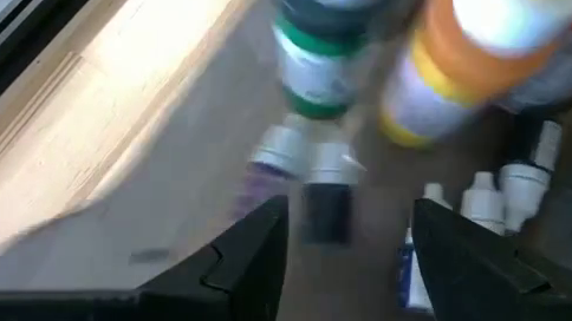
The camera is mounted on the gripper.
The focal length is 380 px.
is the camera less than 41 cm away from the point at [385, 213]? Yes
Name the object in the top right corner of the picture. an orange bottle with a white cap
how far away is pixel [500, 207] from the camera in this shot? About 14 cm
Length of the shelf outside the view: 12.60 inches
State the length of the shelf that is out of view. The shelf that is out of view is 12.60 inches long.
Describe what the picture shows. A black two-fingered gripper is held over a group of small bottles, some with white caps, on a dark surface next to light-coloured wood.
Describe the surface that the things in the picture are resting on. They are on a dark, greyish-brown surface beside a strip of light wood.
